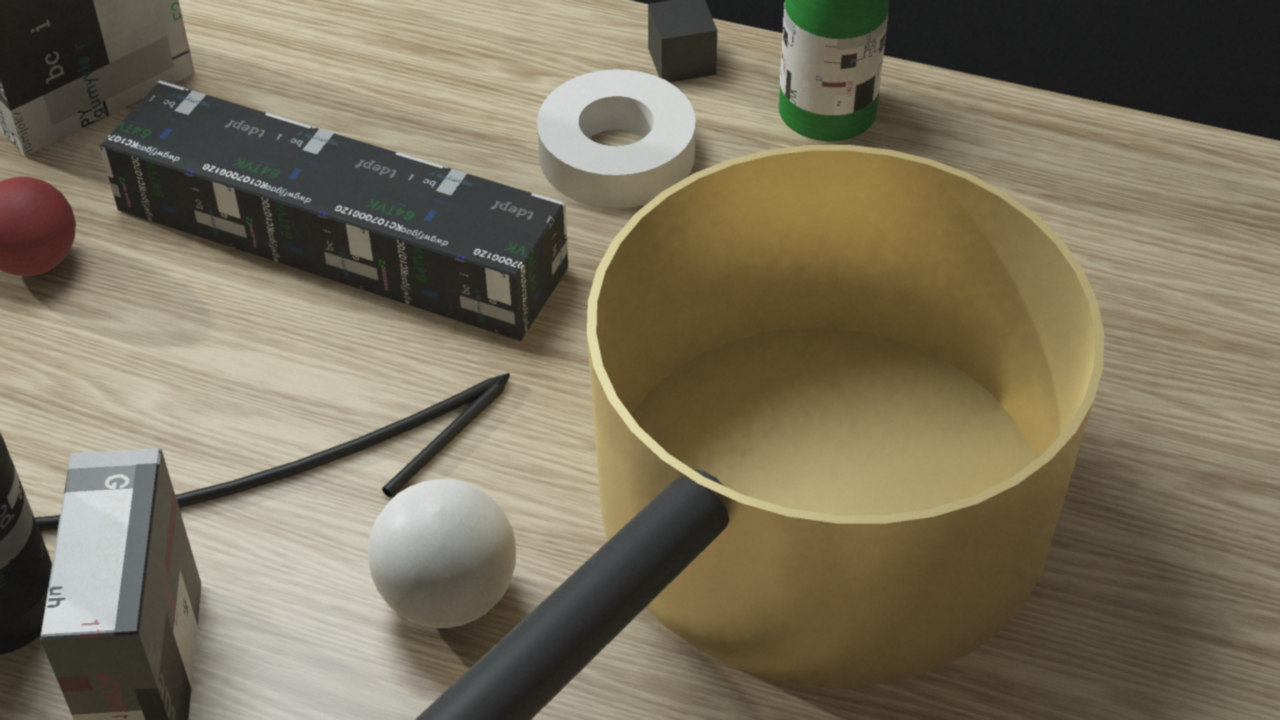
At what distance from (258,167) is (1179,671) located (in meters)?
0.40

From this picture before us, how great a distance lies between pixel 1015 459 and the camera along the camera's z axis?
2.374 feet

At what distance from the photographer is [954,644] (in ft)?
2.17

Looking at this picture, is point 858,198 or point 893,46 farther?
point 893,46

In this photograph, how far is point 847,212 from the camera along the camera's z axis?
0.72 m

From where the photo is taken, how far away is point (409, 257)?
760mm

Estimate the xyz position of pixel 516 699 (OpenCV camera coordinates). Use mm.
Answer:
(-34, 92, 533)

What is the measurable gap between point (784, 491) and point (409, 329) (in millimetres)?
167

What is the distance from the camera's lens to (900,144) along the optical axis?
0.84 metres

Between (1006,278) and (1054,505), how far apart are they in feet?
0.32

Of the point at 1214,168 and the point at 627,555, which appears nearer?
the point at 627,555

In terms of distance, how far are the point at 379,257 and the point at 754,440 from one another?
16.5 centimetres

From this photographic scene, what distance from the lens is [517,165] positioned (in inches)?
32.97

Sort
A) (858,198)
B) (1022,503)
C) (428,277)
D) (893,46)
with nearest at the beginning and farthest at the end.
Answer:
(1022,503) → (858,198) → (428,277) → (893,46)

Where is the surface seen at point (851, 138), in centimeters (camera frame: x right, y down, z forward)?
(9.1, -9.6, 84.8)

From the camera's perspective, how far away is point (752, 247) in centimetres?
73.1

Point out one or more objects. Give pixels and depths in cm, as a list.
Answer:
- ball [442,553]: 64.5 cm

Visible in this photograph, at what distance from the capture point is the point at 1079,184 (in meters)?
0.83
